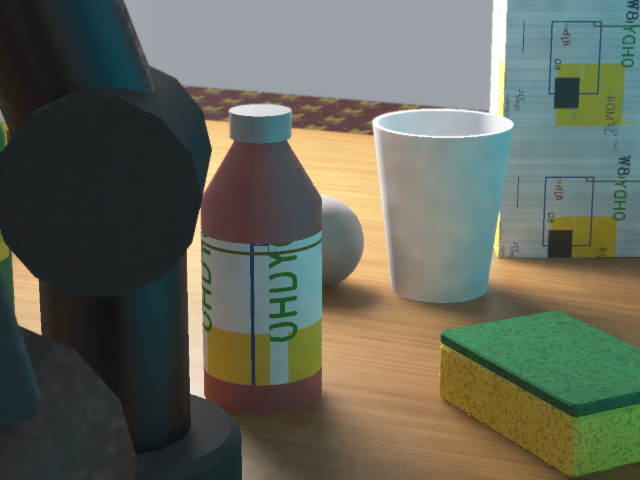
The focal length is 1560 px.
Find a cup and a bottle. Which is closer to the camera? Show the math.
Cup: pixel (441, 199), depth: about 90.3 cm
Bottle: pixel (261, 271), depth: about 74.1 cm
Compare the depths: 74.1 < 90.3
Closer: bottle
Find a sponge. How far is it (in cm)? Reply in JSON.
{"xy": [548, 388], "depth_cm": 69.7}
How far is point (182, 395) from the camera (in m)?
0.639
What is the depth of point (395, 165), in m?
0.908
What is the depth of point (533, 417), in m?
0.706
